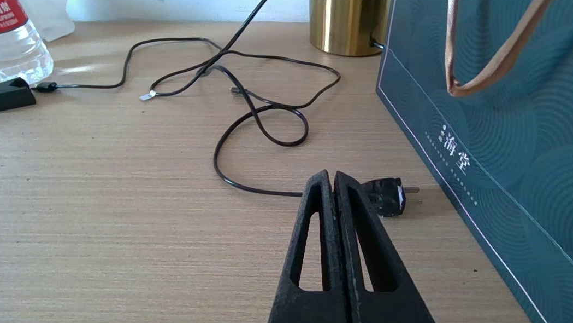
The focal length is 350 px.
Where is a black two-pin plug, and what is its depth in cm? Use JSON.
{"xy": [389, 197], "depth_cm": 28.4}
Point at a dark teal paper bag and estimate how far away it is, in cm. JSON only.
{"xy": [525, 161], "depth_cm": 21.3}
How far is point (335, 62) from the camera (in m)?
0.465
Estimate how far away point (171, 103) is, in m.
0.406
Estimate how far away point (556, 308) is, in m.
0.210
